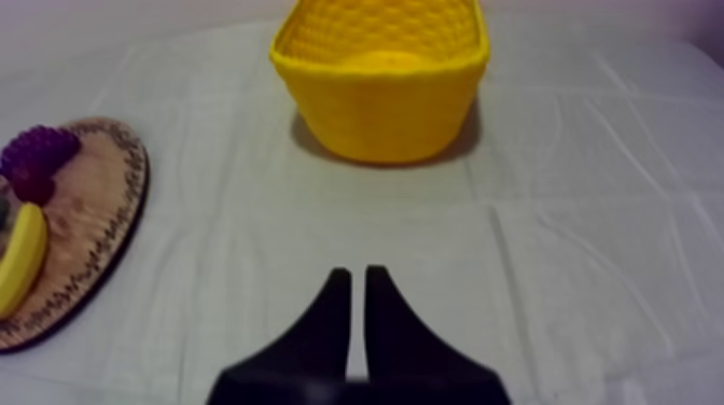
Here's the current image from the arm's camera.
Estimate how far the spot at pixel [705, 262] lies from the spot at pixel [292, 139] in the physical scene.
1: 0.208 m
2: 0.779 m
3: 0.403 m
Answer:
3
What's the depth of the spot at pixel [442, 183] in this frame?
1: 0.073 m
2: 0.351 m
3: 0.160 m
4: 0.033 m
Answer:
2
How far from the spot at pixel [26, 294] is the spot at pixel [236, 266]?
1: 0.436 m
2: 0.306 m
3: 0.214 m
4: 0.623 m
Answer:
3
